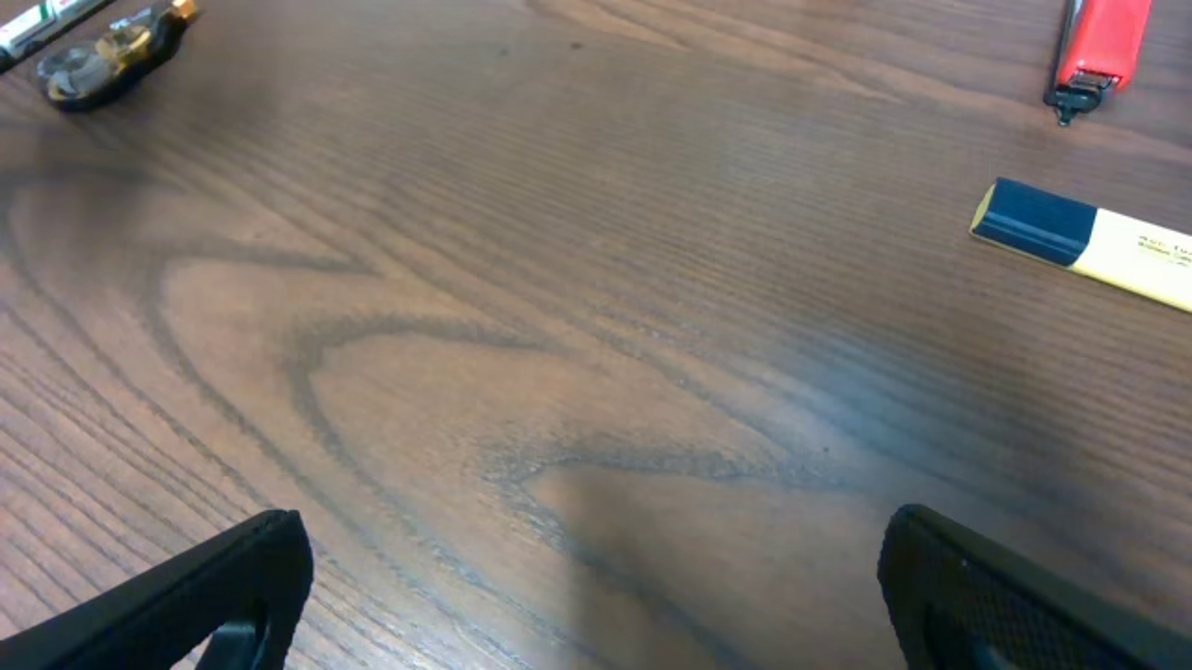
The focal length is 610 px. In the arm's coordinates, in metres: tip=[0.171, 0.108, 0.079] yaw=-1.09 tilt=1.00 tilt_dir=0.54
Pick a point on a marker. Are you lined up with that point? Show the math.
Marker: at (1120, 250)
Spot straight below the gripper: (622, 628)
Offset right in the image ~ 0.173 m
Offset up in the image ~ 0.113 m
Image right, in the arm's axes = (cos(yaw), sin(yaw)) = (cos(-1.09), sin(-1.09)) = (0.462, -0.887)
Image up, in the arm's axes = (-sin(yaw), cos(yaw)) = (0.887, 0.462)
Move = offset right * image right + offset up * image up = 0.173 * (0.462, -0.887) + 0.113 * (0.887, 0.462) = (0.180, -0.101) m
Target = tip + move = (0.171, 0.108) + (0.180, -0.101) = (0.351, 0.007) m
Distance to move = sqrt(0.180**2 + (-0.101)**2) = 0.206 m
Lined up (within 0.02 m)? 0.206 >= 0.02, so no
